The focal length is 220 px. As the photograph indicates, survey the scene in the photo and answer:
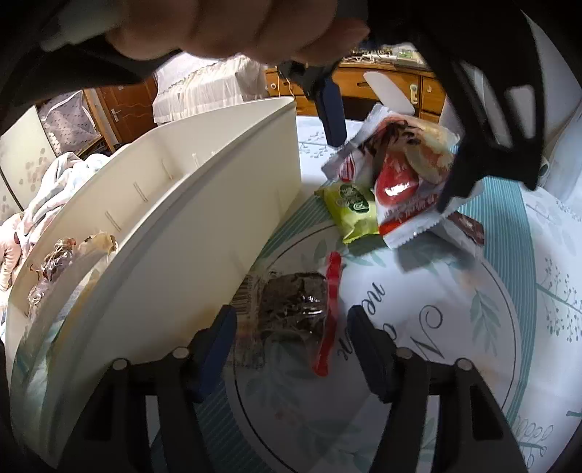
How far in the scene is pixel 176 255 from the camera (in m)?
0.088

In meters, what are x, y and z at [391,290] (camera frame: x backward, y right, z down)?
(-0.133, 0.064, 0.026)

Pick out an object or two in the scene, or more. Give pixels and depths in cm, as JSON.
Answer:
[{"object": "green packet", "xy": [352, 210], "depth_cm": 16.1}, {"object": "plate", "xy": [461, 327], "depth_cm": 10.5}, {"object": "white plastic bin", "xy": [164, 226], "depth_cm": 7.8}, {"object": "dark red packet", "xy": [469, 226], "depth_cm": 13.8}]

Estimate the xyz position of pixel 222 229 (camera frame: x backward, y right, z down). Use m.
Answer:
(-0.114, -0.037, -0.011)

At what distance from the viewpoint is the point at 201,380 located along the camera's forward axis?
65 mm

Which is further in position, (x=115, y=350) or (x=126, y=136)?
(x=126, y=136)

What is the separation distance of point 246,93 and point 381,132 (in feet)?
4.327

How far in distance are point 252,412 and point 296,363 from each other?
39mm

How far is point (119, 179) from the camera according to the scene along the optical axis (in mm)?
225

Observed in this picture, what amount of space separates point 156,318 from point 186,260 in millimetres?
30

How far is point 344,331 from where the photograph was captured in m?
0.122

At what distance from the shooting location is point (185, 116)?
1439mm

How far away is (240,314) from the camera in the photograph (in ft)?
0.452

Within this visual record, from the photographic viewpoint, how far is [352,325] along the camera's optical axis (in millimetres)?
104

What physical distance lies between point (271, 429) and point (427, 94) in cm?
105.9

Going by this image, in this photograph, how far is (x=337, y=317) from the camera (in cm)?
12.5

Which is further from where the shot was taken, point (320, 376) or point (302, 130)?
point (302, 130)

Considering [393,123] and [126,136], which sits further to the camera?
[126,136]
